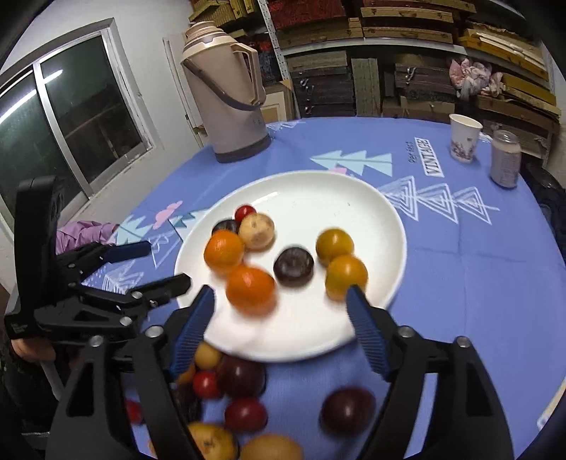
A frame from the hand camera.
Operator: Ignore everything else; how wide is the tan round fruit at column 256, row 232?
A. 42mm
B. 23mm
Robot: A.
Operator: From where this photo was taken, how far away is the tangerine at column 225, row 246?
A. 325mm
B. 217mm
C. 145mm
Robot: B.
